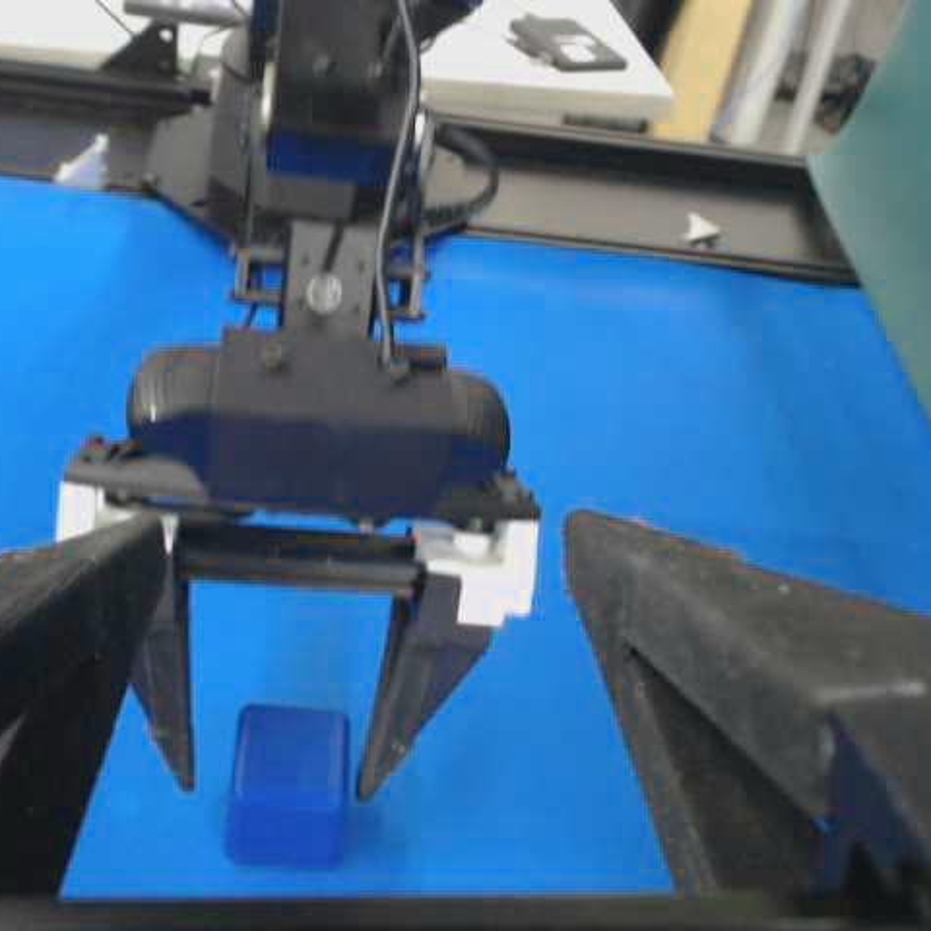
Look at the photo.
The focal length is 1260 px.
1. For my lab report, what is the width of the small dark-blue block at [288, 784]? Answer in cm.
Maybe 3.8 cm.
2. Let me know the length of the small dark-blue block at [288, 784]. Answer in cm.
Best guess, 5.5 cm.
